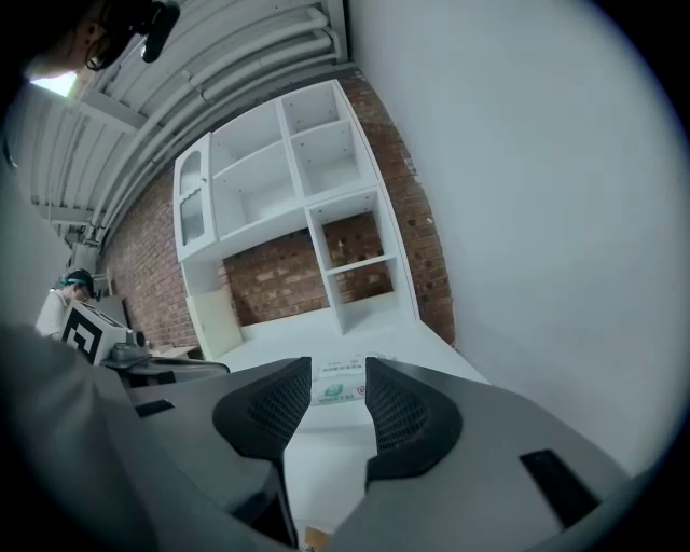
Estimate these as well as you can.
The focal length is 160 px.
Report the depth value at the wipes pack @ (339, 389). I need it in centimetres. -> about 26.1 centimetres
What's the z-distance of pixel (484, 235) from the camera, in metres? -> about 0.470 metres
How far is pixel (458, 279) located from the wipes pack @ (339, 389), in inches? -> about 29.9 inches
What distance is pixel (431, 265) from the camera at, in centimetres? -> about 81.4 centimetres
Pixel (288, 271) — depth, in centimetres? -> about 88.2 centimetres
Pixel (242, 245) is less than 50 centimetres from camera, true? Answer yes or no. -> no
